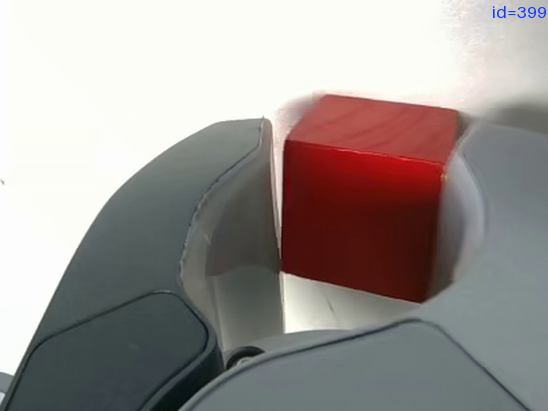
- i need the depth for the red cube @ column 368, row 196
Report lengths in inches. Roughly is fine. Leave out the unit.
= 5
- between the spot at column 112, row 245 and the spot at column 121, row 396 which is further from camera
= spot at column 112, row 245
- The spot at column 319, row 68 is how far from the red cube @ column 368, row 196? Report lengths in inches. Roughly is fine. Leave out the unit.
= 2
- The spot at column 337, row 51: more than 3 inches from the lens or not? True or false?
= True
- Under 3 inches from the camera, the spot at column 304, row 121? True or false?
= False
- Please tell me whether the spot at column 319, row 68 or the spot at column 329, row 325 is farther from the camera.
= spot at column 329, row 325
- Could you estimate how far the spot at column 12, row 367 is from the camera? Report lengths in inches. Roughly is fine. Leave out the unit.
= 11
